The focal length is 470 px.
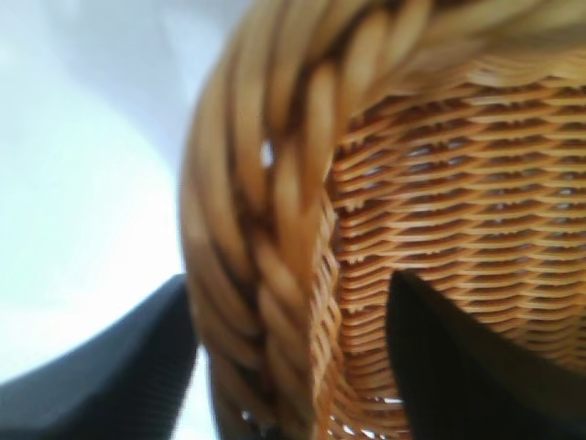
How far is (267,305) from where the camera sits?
65 mm

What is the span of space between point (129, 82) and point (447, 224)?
105 millimetres

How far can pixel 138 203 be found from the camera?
0.484 feet

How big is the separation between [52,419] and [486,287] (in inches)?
5.66

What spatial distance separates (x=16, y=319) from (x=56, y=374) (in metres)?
0.104

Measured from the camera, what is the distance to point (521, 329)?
6.89 inches

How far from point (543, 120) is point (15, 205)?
0.525 ft

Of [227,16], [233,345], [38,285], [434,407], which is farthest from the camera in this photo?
[38,285]

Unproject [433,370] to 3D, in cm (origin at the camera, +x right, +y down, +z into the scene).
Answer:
(2.6, 3.1, 9.2)

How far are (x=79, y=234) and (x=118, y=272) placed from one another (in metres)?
0.018

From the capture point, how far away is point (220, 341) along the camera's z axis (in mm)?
68

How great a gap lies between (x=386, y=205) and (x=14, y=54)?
112 mm

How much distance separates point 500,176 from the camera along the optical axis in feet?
0.484

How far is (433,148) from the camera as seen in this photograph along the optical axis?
0.141 m

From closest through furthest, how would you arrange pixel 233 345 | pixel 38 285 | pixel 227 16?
pixel 233 345
pixel 227 16
pixel 38 285

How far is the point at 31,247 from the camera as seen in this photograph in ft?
0.487

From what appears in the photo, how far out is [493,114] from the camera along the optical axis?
139 mm

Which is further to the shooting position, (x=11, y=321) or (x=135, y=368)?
(x=11, y=321)

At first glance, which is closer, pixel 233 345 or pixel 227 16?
pixel 233 345

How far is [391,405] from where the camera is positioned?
181 mm

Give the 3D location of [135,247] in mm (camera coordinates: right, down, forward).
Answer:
(-53, 13, 154)

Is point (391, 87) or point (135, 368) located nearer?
point (135, 368)

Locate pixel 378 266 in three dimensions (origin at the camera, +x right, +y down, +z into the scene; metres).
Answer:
(0.026, 0.019, 0.155)
